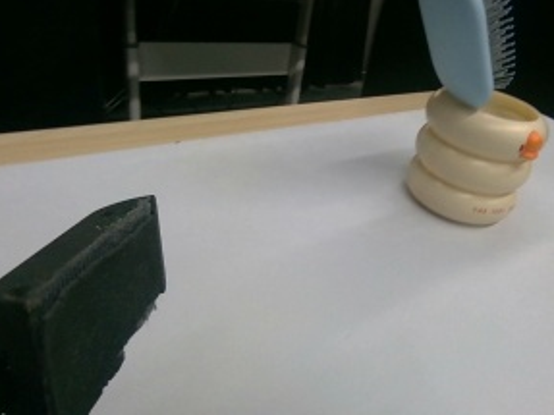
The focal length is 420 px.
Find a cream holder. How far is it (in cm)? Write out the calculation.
Position in the image: (479, 143)
Edge pixels: (418, 136), (528, 173)
Span in the image = sqrt((528 - 418)**2 + (173 - 136)**2) = 116 px
Real span ~ 9.3 cm
Distance = focal length * real span / span in the image = 420 * 9.3 / 116 = 33.7 cm
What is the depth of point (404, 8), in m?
1.617
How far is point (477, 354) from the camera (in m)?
0.244
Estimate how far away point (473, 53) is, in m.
0.281
